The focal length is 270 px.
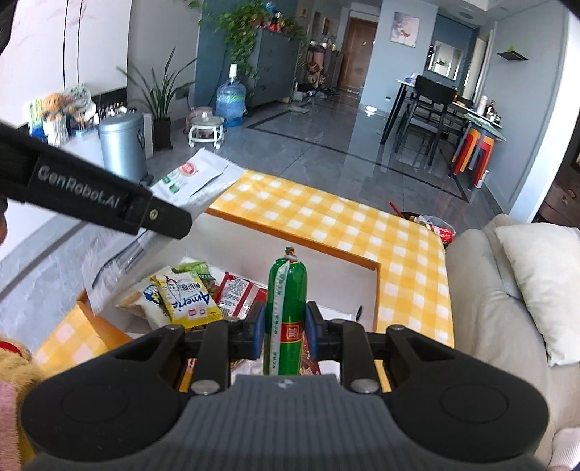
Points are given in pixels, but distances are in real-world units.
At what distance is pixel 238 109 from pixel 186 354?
2.39m

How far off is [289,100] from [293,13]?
138.4 cm

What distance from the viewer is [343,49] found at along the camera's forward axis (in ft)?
13.59

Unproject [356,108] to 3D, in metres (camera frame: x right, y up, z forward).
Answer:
(1.111, 2.194, 3.891)

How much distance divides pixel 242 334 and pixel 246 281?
28.5 cm

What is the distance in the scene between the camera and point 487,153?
6.195 ft

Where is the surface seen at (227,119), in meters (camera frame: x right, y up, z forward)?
(-0.512, 1.076, 2.129)

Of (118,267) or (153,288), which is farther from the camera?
(153,288)

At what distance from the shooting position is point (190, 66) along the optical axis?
1752 millimetres

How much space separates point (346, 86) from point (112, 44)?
4.56 metres

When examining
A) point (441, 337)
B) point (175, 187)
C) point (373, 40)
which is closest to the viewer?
point (175, 187)

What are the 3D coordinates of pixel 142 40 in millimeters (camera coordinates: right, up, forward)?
(-952, 1345, 1212)

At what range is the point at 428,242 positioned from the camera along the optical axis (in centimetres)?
57.3

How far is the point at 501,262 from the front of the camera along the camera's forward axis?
22.40 inches

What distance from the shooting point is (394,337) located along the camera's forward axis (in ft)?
0.27

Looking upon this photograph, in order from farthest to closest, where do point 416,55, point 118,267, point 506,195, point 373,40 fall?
point 373,40, point 416,55, point 506,195, point 118,267

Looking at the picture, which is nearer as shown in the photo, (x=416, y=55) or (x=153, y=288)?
(x=153, y=288)

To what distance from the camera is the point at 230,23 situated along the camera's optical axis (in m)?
1.68

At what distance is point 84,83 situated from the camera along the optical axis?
1010 mm

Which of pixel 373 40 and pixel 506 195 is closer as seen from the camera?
pixel 506 195

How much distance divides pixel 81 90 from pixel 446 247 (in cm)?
189.9

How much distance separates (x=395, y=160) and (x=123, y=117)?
2149 mm

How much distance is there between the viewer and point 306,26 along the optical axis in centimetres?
330.9
